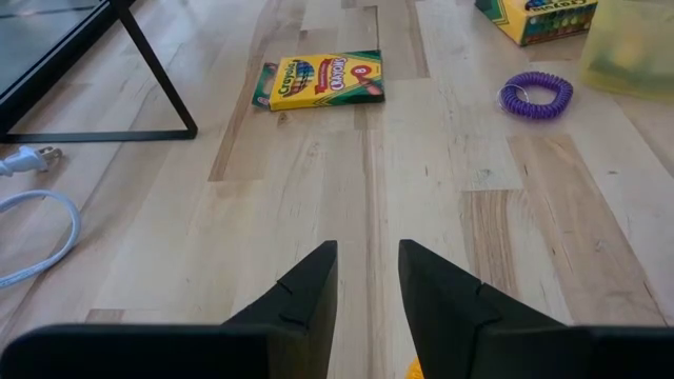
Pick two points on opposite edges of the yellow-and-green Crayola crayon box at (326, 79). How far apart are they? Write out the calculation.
True size ≈ 11.4 cm
Edge pixels: (257, 85), (382, 75)
Apparent size = sqrt((382 - 257)^2 + (85 - 75)^2) = 125 px
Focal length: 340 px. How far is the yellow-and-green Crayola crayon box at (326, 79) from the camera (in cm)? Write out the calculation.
Depth = focal length * true size / apparent size = 340 * 11.4 / 125 = 31.0 cm
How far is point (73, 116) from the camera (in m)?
0.332
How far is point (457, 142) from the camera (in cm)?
24.7
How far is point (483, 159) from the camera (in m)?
0.235
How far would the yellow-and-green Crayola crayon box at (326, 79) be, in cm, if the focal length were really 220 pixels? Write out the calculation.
Depth = focal length * true size / apparent size = 220 * 11.4 / 125 = 20.1 cm
